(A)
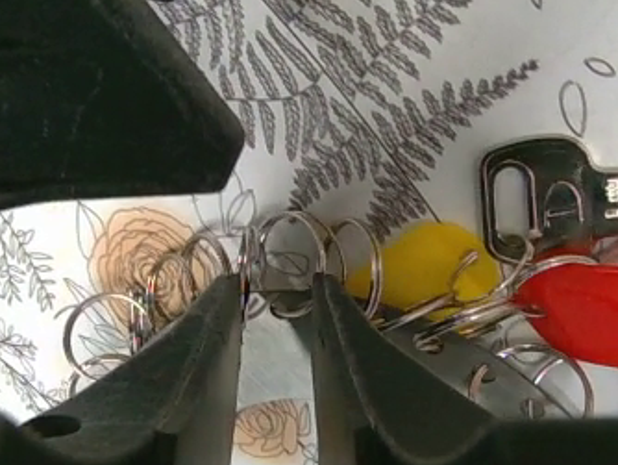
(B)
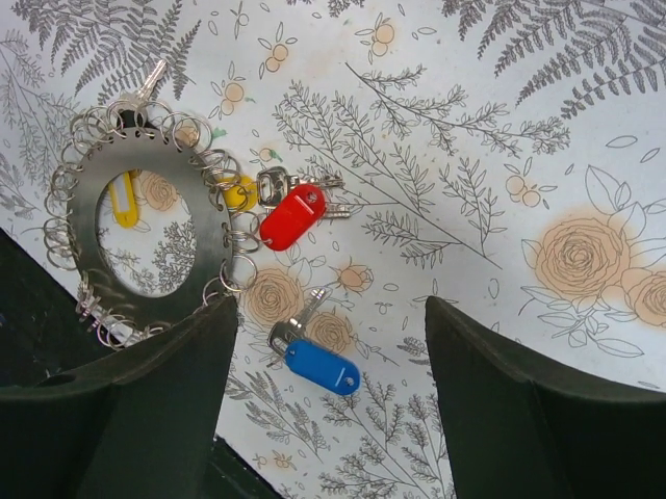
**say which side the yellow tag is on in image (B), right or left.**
Left.

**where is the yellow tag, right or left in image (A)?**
Right.

